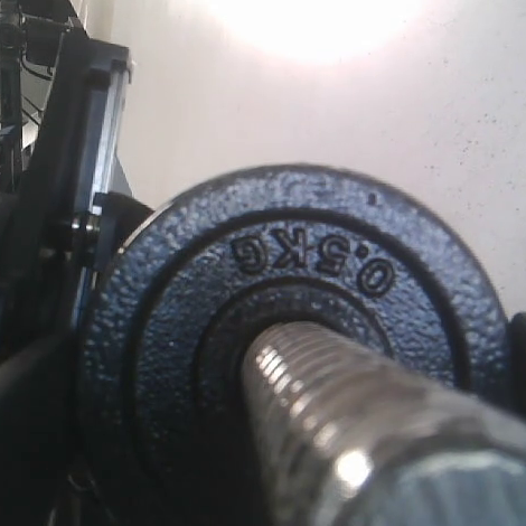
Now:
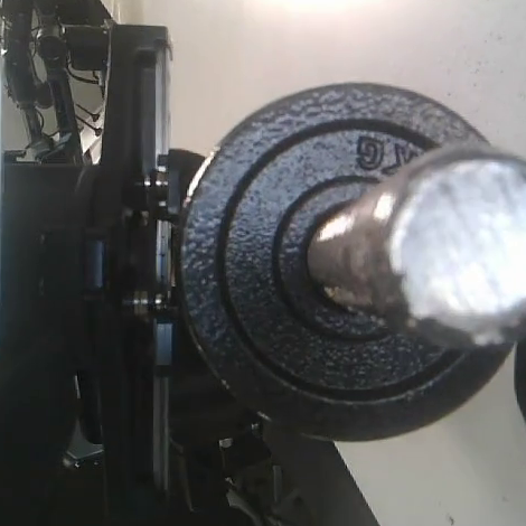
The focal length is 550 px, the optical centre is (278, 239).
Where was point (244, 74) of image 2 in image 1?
[212, 102]
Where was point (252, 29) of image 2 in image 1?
[228, 59]
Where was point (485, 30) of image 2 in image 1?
[479, 110]
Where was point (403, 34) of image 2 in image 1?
[390, 96]
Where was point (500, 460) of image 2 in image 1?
out of view
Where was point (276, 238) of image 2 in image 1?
moved
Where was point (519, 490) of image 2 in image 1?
out of view
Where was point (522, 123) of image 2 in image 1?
[507, 212]
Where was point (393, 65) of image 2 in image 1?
[375, 125]
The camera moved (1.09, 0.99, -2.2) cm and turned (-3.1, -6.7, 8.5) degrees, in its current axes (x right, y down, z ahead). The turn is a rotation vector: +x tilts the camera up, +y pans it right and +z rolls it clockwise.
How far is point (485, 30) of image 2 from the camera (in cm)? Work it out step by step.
In image 1: (479, 110)
Lens distortion: small
With the camera's turn undone = (479, 110) rotated by (3.1, 6.7, -8.5) degrees = (534, 36)
Disparity in x = 534 - 485 = 49 px
Pixels from centre = 534 - 278 = 256 px
Depth = (focal length × move right - pixels from centre × move ahead) / disparity = (550 × 1.09 - 256 × (-2.2)) / 49 = (599.5 - (-563.2)) / 49 = 1162.7 / 49 = 23.7 cm
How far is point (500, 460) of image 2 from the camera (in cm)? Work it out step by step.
In image 1: out of view, so can't triangulate
Depth by eye ≈ 23.8 cm
